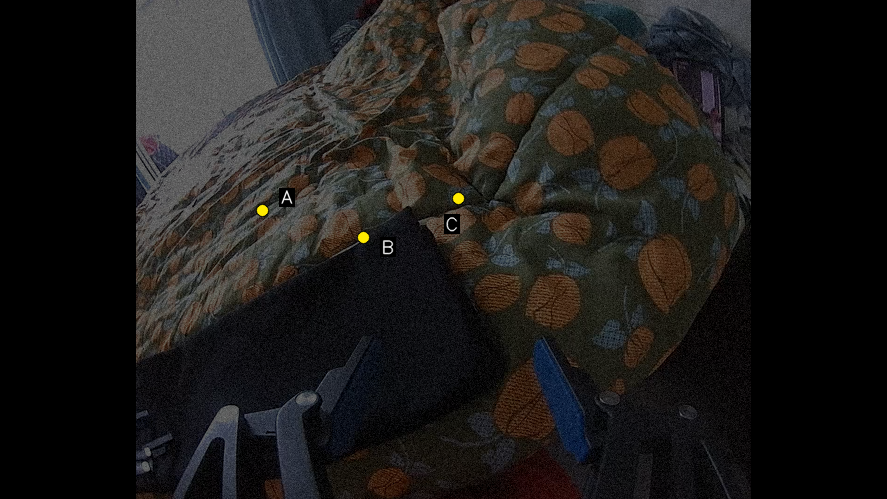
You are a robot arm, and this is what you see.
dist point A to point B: 24.6 cm.
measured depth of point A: 37.6 cm.
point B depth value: 25.4 cm.
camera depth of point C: 26.1 cm.
